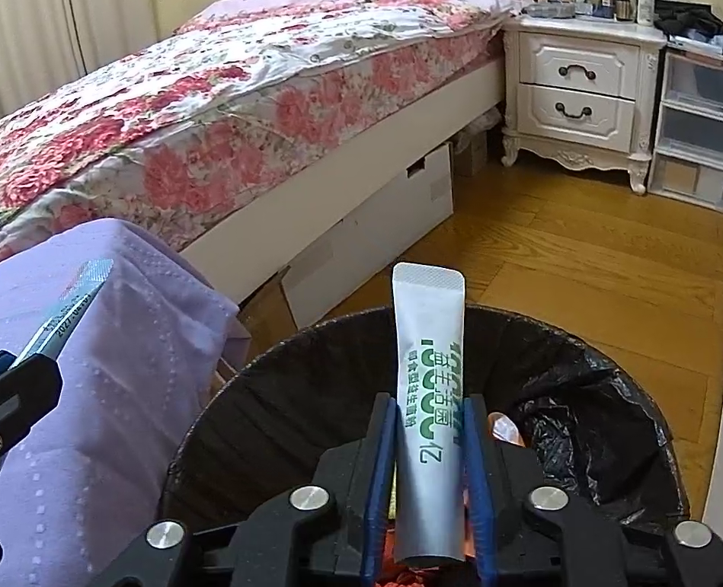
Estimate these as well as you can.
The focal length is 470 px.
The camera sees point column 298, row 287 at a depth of 107 cm.
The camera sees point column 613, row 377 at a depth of 24 cm.
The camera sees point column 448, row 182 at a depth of 137 cm.
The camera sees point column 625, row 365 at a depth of 90 cm.
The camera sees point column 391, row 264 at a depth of 129 cm.
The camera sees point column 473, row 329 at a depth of 31 cm.
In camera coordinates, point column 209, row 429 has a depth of 27 cm.
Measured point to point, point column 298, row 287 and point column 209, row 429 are 81 cm apart.
